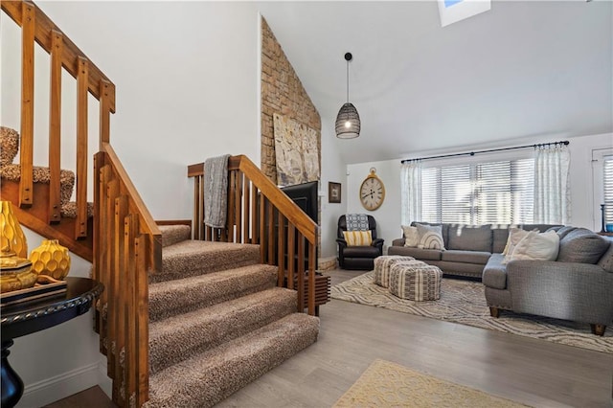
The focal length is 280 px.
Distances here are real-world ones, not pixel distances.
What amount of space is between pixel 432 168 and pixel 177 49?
16.0 ft

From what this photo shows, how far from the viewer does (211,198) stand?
2.94 meters

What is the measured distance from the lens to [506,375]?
6.09ft

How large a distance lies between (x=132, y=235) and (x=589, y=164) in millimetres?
6014

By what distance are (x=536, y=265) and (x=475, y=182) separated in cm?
300

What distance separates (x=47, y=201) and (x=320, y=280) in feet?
6.78

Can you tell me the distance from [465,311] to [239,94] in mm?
3896

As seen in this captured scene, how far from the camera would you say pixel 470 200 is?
5359 millimetres

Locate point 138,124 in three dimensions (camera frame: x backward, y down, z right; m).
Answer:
(-2.84, -0.80, -1.69)

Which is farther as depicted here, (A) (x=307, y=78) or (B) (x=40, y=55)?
(A) (x=307, y=78)

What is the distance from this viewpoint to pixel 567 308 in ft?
8.27

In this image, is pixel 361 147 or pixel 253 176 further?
pixel 361 147

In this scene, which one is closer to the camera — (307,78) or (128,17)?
(128,17)

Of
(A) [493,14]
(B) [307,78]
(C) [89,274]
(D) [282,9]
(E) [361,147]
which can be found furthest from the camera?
(E) [361,147]

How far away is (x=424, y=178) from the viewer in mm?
5863

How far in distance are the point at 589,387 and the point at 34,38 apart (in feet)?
12.4

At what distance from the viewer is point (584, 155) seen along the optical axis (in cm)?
437

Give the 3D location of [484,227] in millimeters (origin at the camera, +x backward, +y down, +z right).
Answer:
(-4961, 412, 3117)

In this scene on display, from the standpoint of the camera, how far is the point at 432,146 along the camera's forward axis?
5.54m

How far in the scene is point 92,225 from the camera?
71.2 inches

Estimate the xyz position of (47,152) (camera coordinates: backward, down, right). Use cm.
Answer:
(-213, -39, -195)

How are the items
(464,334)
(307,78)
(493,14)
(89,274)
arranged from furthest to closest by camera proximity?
(307,78), (493,14), (464,334), (89,274)

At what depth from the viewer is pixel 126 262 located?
1.38 m
